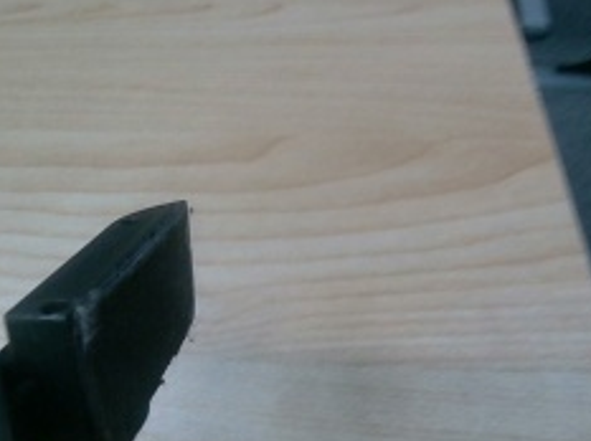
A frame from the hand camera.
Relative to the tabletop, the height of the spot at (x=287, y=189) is 0 millimeters.
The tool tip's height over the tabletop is 38 millimeters.
